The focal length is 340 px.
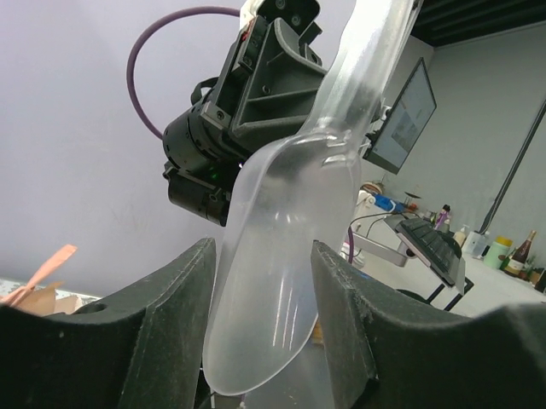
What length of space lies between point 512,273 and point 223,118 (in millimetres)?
2620

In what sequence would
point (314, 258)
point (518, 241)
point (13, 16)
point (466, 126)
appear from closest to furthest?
point (314, 258) < point (13, 16) < point (518, 241) < point (466, 126)

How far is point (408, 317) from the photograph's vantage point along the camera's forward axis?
6.7 cm

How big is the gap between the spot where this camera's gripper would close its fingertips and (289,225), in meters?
0.018

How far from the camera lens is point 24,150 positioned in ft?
2.349

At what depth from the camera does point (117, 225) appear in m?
0.798

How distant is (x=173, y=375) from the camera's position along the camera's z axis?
0.286 feet

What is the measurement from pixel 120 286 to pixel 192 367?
2.699 ft

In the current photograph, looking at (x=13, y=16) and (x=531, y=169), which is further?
(x=531, y=169)

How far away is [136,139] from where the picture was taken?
2.470 ft

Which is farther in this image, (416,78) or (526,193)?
(526,193)

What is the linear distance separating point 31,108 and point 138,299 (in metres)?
0.805

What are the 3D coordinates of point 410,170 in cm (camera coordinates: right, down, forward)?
(153.0, -39.0, 352.9)

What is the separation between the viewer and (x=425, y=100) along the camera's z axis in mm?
833

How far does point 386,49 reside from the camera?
159 millimetres

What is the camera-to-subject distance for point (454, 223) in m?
2.916

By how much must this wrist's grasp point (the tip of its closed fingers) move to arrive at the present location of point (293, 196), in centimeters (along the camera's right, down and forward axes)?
(1.4, -2.3, 0.5)

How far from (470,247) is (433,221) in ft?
1.974

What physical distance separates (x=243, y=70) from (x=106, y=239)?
2.322 ft

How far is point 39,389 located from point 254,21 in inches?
9.59

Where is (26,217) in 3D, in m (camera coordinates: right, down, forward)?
(-0.547, 0.023, 0.752)

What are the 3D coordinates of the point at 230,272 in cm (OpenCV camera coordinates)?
(-1.6, 2.8, 14.7)

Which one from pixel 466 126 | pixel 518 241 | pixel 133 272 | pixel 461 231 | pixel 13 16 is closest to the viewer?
pixel 13 16

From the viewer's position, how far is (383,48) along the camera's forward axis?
0.158m

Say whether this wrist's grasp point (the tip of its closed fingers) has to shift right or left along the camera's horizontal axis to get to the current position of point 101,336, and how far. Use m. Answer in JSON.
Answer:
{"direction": "left", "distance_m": 0.024}

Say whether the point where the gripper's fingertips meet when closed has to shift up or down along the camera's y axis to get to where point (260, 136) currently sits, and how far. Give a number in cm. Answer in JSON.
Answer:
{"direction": "up", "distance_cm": 6.0}

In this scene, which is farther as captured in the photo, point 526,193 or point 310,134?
point 526,193
